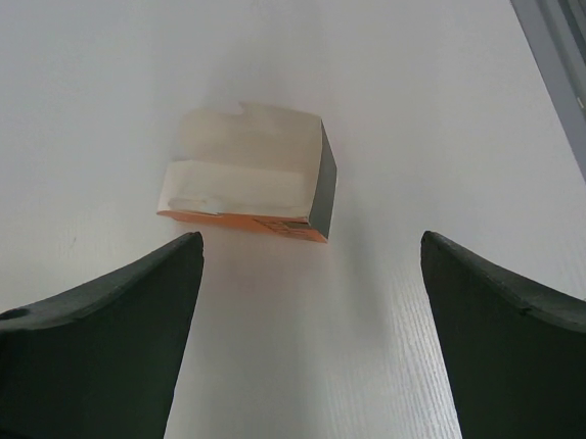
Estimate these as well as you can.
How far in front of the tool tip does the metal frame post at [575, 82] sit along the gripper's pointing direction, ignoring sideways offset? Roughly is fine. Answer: It's 0.20 m.
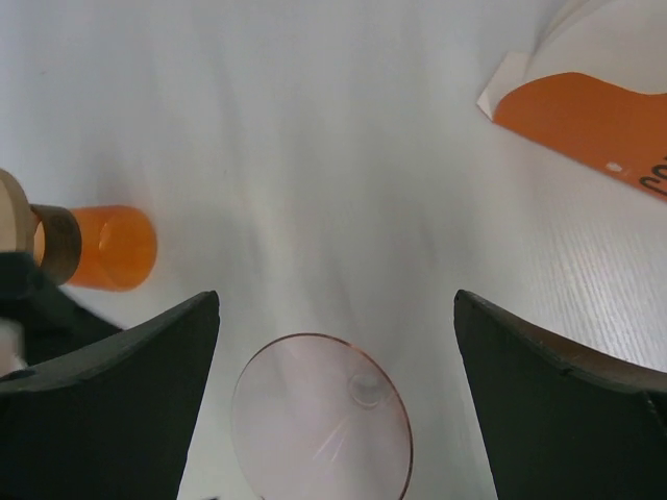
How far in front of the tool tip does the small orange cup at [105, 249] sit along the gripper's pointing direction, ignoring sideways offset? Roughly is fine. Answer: It's 0.15 m.
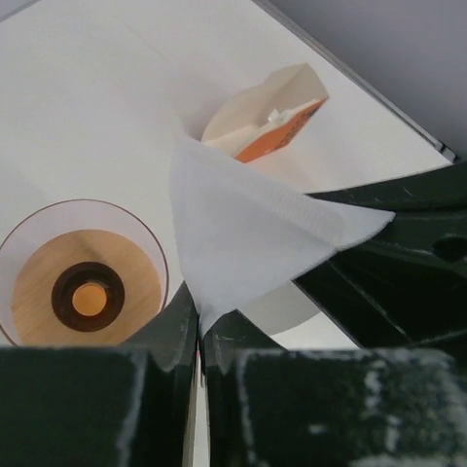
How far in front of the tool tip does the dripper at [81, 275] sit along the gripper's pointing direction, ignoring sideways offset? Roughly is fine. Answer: It's 0.10 m.
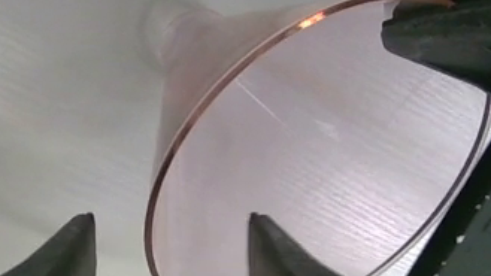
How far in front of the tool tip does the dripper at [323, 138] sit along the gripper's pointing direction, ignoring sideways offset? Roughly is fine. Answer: It's 0.10 m.
